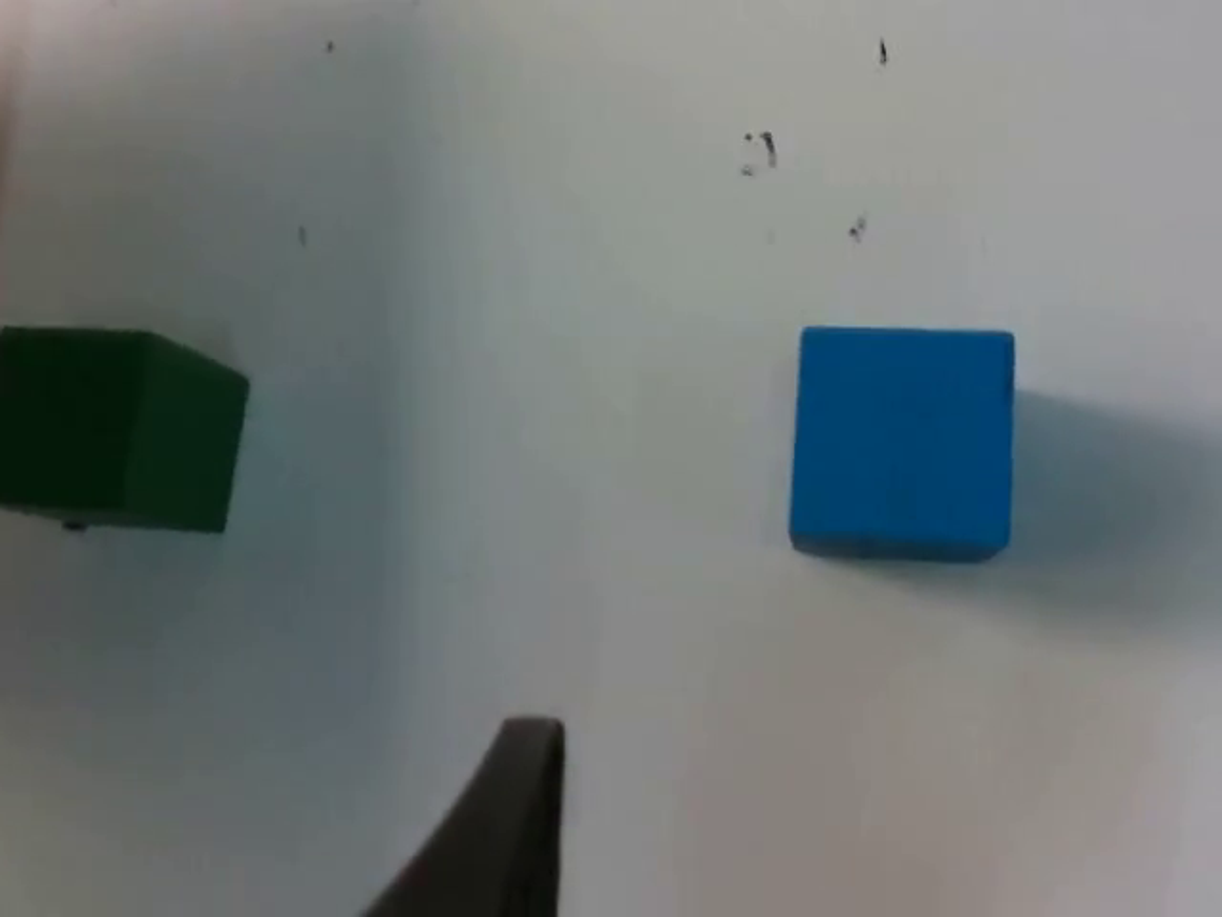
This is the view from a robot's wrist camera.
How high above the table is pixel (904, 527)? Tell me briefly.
Pixel (904, 527) is 50mm above the table.
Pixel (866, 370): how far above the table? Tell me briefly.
Relative to the table, the height of pixel (866, 370) is 50mm.
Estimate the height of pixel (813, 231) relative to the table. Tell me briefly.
Relative to the table, the height of pixel (813, 231) is 0mm.
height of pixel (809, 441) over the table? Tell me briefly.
Relative to the table, the height of pixel (809, 441) is 50mm.
